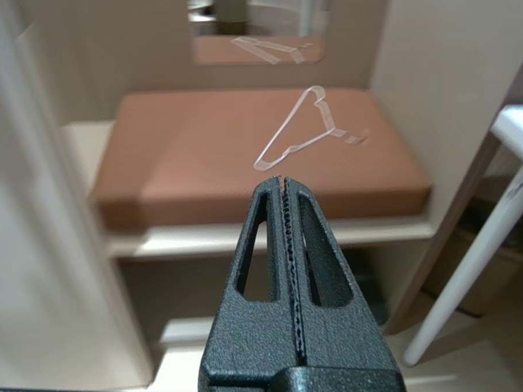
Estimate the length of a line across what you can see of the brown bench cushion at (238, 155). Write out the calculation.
Physical size: about 66.6 cm
Edges: (99, 164), (408, 146)
Size in the image = sqrt((408 - 99)^2 + (164 - 146)^2) = 310 px
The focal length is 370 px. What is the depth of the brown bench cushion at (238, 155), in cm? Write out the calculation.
Distance = focal length * physical size / size in the image = 370 * 66.6 / 310 = 79.5 cm
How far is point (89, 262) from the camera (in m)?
0.60
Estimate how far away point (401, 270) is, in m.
0.90
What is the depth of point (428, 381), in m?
0.95
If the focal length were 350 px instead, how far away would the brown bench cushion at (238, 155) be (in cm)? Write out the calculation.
Distance = focal length * physical size / size in the image = 350 * 66.6 / 310 = 75.2 cm
